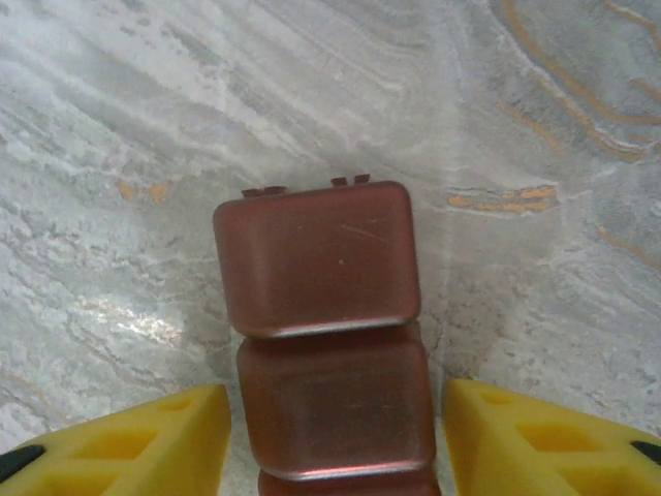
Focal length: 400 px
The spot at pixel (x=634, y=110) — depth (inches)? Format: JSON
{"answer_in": 3.4}
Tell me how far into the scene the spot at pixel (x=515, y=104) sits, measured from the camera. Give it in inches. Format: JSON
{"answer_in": 3.4}
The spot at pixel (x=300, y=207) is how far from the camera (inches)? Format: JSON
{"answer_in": 3.0}
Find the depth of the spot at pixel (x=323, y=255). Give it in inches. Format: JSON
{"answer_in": 3.0}
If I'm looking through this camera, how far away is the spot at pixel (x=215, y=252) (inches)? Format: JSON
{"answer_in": 3.6}
